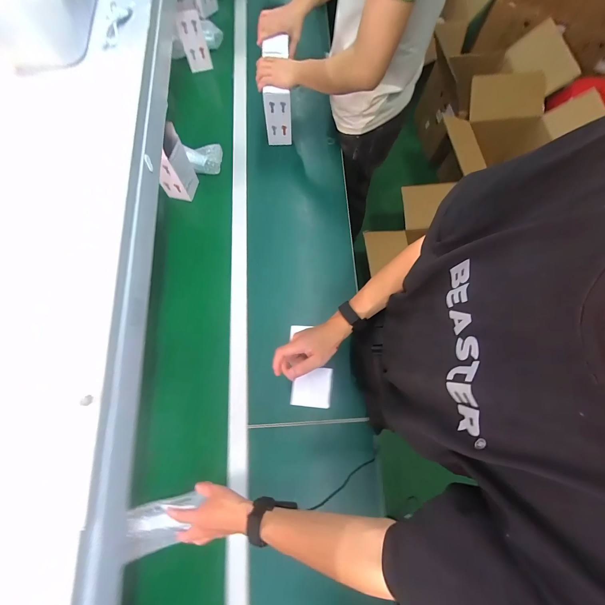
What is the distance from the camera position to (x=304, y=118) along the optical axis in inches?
40.30

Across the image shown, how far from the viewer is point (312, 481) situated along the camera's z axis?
0.662m

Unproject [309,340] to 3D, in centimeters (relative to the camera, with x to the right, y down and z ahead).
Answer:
(1.3, 6.6, 48.7)

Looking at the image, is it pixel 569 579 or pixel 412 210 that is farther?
pixel 412 210

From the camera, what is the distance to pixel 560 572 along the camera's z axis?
0.189 m

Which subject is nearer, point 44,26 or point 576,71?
point 44,26

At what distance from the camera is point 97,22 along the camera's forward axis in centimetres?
35.3

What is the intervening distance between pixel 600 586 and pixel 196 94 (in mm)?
1375

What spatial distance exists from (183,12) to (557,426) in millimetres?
1185

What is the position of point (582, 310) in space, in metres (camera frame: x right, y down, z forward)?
(0.196, 0.005, 0.197)

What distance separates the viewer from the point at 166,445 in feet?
2.205

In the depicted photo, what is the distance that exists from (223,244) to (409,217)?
0.864 metres

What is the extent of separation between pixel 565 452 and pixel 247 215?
2.896 feet

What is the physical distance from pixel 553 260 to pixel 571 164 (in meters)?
0.085

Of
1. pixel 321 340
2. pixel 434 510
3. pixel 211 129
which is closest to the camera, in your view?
pixel 434 510

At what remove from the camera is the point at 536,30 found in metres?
1.602

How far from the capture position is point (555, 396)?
0.204 metres

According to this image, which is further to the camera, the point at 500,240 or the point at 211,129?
the point at 211,129

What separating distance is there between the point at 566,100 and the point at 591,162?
1.897 m

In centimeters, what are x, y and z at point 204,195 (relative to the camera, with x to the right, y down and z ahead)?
(-30.6, -33.5, 87.5)

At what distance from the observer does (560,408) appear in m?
0.200

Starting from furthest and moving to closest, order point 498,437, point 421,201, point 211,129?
point 421,201 > point 211,129 > point 498,437

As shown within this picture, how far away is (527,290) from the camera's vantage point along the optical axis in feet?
0.764
